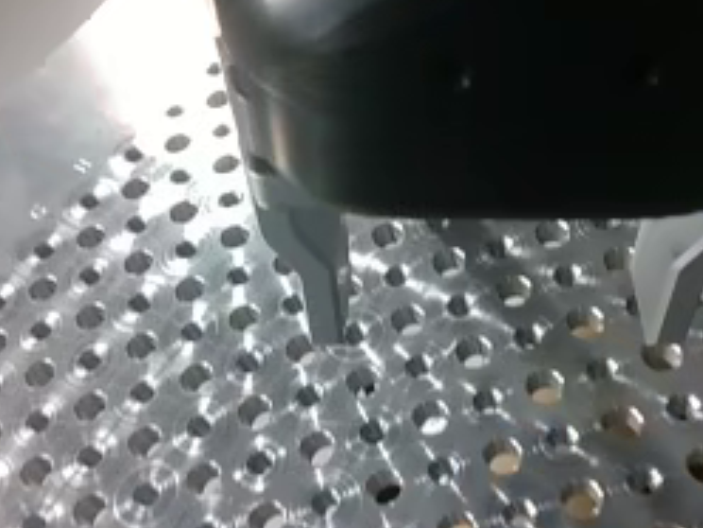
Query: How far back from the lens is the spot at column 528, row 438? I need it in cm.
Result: 19.2 cm
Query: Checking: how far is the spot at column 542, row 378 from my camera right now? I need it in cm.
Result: 20.1 cm
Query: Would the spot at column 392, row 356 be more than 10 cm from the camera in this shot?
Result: yes
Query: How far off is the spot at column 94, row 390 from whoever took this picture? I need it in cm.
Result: 22.9 cm
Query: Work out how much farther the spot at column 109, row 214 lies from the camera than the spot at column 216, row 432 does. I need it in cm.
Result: 4.8 cm
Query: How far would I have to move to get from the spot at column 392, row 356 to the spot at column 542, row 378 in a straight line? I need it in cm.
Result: 3.8 cm
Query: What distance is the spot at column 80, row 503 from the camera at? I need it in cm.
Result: 21.3 cm
